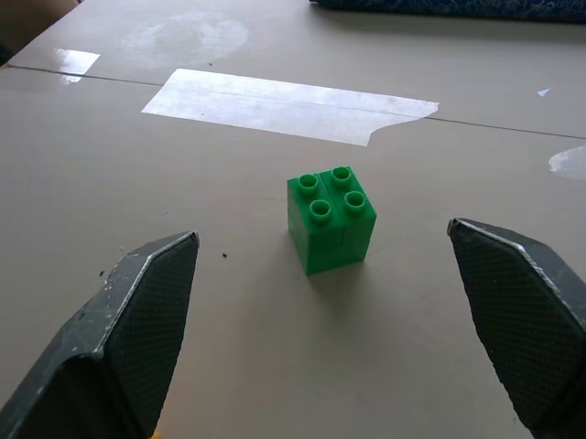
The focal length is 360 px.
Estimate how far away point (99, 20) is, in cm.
35.6
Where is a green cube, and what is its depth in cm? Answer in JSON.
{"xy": [330, 210], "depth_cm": 14.4}
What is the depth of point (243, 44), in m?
0.32
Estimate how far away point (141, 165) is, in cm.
22.2
